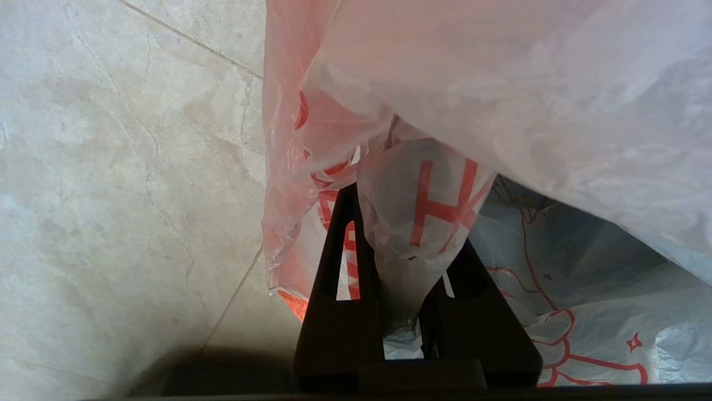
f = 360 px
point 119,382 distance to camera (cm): 60.0
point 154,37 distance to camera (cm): 32.3
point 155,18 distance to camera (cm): 31.4
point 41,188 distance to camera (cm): 40.5
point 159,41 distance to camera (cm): 32.5
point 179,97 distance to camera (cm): 35.2
